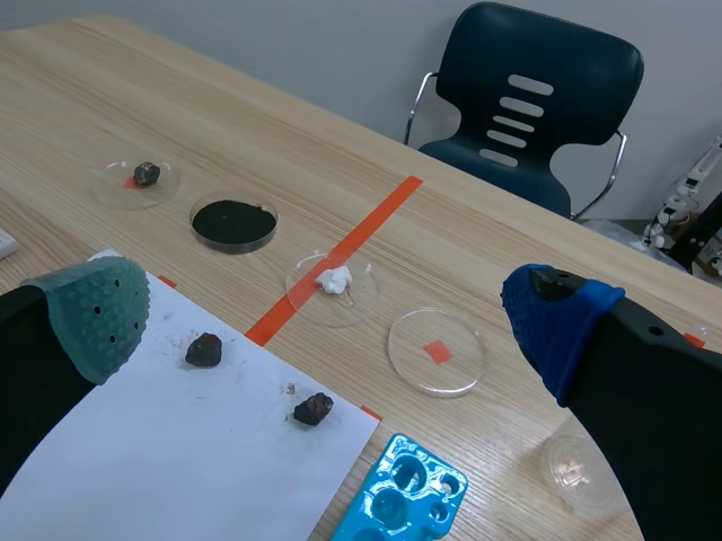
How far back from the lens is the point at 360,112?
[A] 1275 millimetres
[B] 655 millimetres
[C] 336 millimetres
A
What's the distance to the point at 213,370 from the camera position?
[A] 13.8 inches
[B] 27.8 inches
A
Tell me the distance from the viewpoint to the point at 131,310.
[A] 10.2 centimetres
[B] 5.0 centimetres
A
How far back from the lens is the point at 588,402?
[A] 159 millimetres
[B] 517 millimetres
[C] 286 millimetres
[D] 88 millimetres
D
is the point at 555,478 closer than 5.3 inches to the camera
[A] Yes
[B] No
B
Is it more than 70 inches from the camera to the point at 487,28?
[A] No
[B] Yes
A
